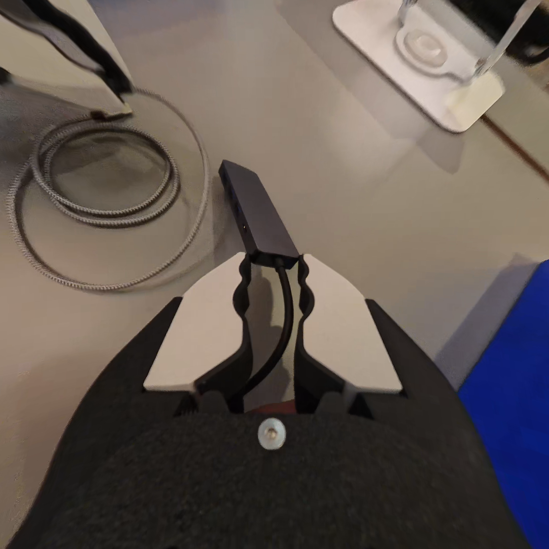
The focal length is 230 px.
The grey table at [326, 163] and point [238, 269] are 0.171 m apart.
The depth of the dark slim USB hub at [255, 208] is 0.151 m.
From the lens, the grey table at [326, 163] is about 0.226 m away.
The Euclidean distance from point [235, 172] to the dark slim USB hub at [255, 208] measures 0.046 m.
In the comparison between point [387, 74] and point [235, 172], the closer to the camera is point [235, 172].
